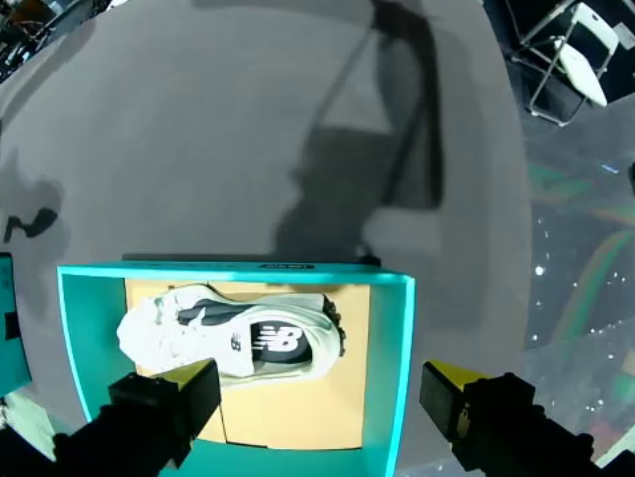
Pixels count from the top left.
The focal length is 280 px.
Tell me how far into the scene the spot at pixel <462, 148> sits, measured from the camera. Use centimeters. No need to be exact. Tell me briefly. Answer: About 37cm.
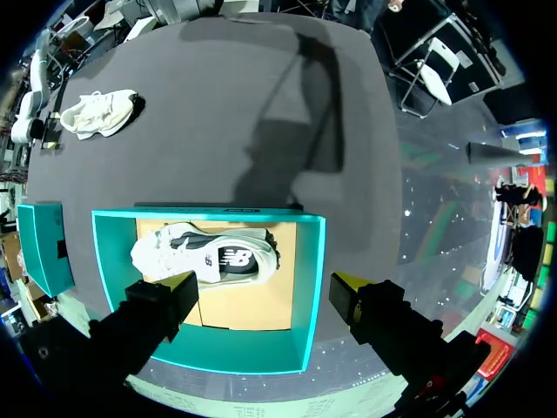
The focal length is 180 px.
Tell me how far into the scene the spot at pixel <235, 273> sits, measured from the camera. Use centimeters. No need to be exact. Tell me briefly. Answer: About 30cm.
